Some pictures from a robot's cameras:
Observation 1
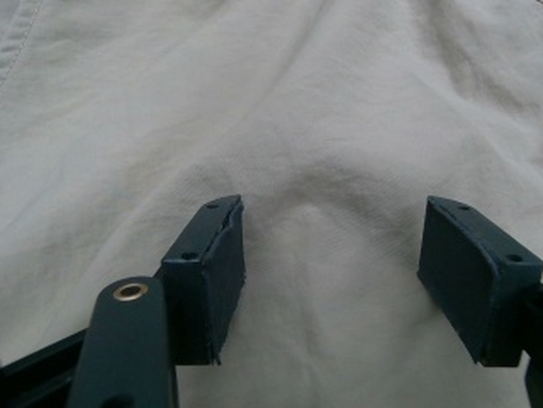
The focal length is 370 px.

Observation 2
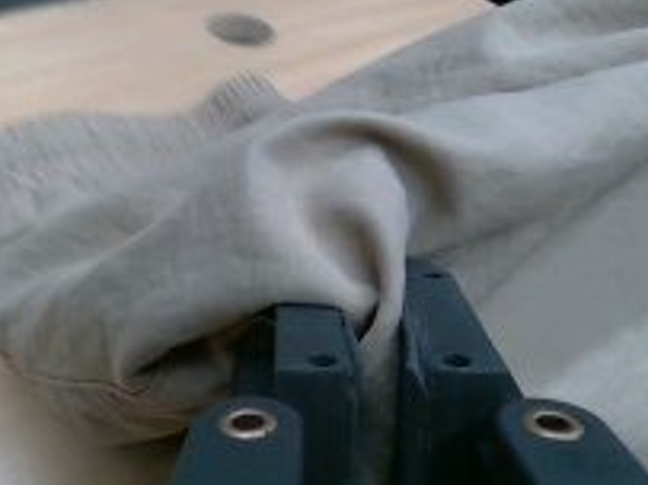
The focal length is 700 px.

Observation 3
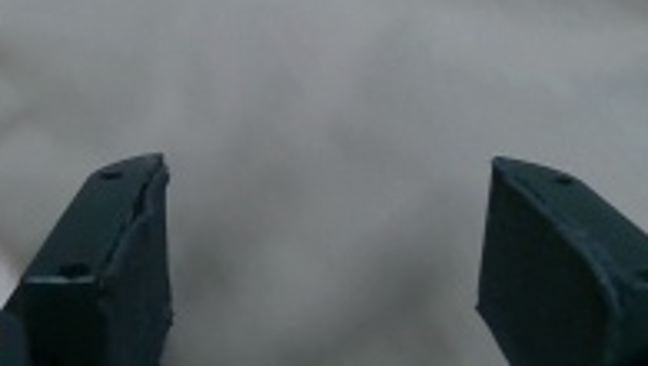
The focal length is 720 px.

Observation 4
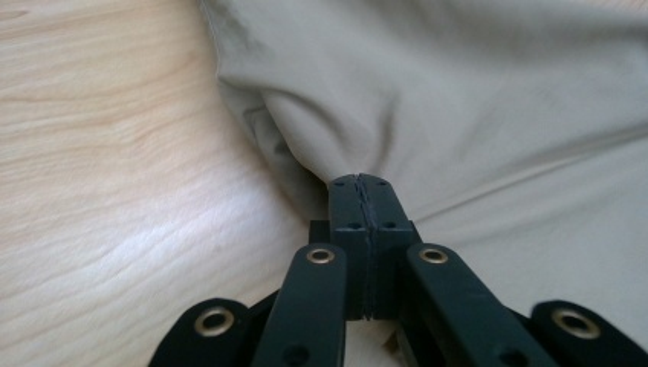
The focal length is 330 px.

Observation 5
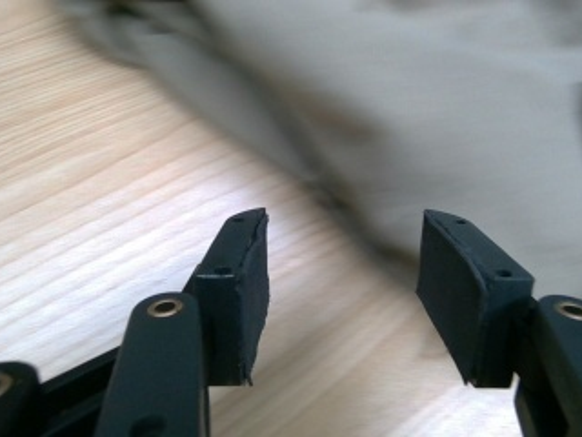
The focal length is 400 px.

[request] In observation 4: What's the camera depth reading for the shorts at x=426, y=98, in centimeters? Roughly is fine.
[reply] 19
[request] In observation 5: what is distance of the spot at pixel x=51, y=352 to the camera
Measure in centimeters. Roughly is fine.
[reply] 12
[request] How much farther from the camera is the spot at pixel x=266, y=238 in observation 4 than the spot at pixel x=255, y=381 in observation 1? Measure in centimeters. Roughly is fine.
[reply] 5
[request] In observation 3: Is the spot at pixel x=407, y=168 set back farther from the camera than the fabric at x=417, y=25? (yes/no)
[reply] No.
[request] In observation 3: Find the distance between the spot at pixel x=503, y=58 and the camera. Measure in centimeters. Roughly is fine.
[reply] 18
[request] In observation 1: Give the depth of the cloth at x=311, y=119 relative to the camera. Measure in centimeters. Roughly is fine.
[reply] 15
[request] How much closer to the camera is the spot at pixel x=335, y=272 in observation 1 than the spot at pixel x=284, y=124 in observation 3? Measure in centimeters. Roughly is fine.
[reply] 4
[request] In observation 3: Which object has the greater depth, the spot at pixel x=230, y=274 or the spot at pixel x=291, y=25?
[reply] spot at pixel x=291, y=25
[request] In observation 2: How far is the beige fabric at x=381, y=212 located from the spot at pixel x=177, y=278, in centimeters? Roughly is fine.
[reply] 3
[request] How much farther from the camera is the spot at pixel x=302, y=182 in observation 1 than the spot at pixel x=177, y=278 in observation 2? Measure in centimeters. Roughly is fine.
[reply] 3
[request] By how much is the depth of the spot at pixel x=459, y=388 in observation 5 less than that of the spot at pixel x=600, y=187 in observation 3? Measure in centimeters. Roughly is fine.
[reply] 4
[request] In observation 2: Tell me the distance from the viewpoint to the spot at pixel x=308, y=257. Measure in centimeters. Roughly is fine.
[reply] 10
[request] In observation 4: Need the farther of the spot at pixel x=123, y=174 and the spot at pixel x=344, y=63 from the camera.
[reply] spot at pixel x=344, y=63
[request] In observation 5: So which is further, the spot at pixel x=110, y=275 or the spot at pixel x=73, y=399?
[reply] spot at pixel x=110, y=275
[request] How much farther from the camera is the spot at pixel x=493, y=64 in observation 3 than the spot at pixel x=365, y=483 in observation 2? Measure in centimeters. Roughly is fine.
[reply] 9
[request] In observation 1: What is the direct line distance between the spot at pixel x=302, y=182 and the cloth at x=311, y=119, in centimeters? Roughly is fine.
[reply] 3
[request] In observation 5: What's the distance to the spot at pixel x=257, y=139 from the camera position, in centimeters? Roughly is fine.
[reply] 16
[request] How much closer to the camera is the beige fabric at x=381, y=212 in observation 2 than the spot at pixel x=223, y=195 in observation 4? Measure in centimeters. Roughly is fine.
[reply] 6
